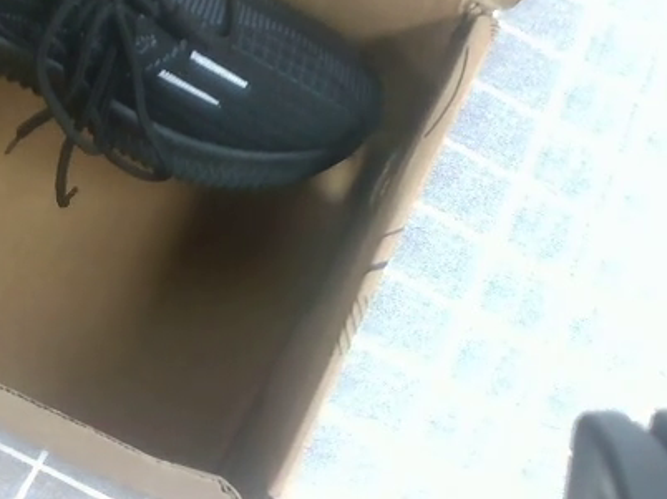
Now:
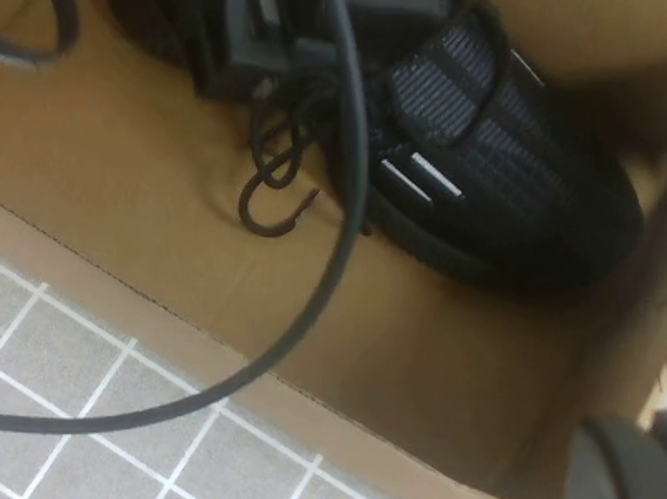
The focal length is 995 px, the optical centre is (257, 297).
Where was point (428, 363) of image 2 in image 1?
[150, 349]
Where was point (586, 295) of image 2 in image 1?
[296, 273]
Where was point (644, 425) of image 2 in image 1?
[324, 387]
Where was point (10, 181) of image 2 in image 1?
out of view
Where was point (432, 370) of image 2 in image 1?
[154, 355]
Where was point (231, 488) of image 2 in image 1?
out of view
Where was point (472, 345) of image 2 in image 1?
[191, 328]
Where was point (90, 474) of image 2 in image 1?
out of view
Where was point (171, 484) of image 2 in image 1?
out of view
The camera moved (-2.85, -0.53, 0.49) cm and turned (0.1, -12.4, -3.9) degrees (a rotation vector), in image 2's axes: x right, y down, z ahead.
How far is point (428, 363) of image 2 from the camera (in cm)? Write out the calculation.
Same point in image 1: (150, 349)
Lens distortion: small
Without the rotation = (150, 349) rotated by (-0.1, 12.4, 3.9) degrees = (363, 351)
Disparity in x = 363 - 428 = -65 px
Pixels from centre = 363 - 257 = 106 px
Depth = (focal length * move right - pixels from centre * move ahead) / disparity = (995 * (-2.85) - 106 * 0.49) / (-65) = (-2835.75 - 51.94) / (-65) = -2887.69 / (-65) = 44.4 cm
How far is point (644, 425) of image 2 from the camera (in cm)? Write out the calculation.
Same point in image 1: (324, 387)
Lens distortion: small
Without the rotation = (324, 387) rotated by (-0.1, 12.4, 3.9) degrees = (540, 404)
Disparity in x = 540 - 644 = -104 px
Pixels from centre = 540 - 257 = 283 px
Depth = (focal length * move right - pixels from centre * move ahead) / disparity = (995 * (-2.85) - 283 * 0.49) / (-104) = (-2835.75 - 138.67) / (-104) = -2974.42 / (-104) = 28.6 cm
